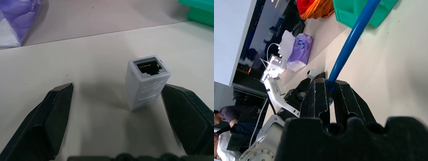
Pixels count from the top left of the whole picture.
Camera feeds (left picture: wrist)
What is the depth value of the white coupler at <146, 82>? [cm] Round it. -> 8
Give the depth of the spot at pixel <100, 40> relative to the camera. [cm] Round it. -> 15
Is the spot at pixel <201, 153> farther from the camera than the spot at pixel <84, 72>? (yes/no) -> No
Please verify whether the lens is less than 20 centimeters from the spot at pixel <97, 64>. (yes/no) -> Yes
Camera distance of the spot at pixel <86, 115>? [cm] Round it. -> 9
Range to the spot at pixel <173, 99>? [cm] Round it. -> 8
Tell me how far into the scene the spot at pixel <106, 79> sits, measured from the camera. [cm] Round it. -> 11
